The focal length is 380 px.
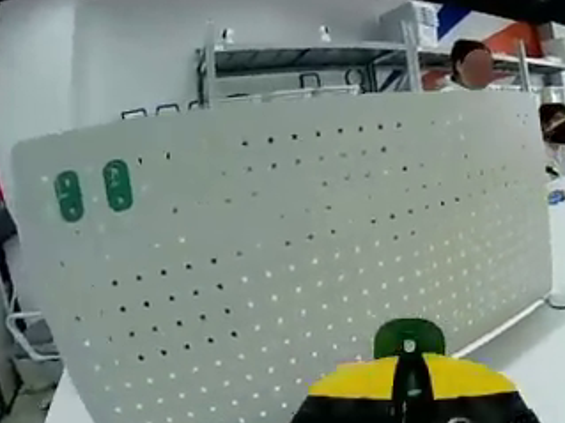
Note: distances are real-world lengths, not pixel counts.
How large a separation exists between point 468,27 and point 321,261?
13.733 feet

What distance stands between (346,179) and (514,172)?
0.933 feet

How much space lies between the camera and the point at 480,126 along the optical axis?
1.465 ft

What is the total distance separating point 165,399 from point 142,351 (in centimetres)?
5.8

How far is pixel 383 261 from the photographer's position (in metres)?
0.414

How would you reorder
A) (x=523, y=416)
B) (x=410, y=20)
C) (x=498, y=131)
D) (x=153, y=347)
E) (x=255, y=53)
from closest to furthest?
(x=523, y=416) → (x=153, y=347) → (x=498, y=131) → (x=255, y=53) → (x=410, y=20)

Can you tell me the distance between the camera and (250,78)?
9.088 ft

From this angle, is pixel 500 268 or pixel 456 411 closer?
pixel 456 411

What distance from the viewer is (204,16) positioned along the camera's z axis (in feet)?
8.617

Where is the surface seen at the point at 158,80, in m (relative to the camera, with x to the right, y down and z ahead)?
(-0.977, -0.916, 2.573)

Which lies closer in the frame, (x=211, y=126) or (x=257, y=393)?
(x=211, y=126)

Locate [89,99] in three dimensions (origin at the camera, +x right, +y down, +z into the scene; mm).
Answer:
(-1485, -741, 2419)

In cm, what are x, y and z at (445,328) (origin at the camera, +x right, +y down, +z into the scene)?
(20.9, 16.2, 45.1)

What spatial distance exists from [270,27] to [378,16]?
1075 mm

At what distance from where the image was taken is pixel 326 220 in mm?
390

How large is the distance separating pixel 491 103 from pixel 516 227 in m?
0.195

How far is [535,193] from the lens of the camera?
1.618ft

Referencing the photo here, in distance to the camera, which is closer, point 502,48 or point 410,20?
point 410,20

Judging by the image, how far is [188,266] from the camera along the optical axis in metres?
0.353

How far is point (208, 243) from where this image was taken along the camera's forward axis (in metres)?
0.356

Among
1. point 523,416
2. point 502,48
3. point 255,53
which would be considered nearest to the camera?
point 523,416

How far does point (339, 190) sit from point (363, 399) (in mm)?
321

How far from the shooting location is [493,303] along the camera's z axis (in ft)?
1.566
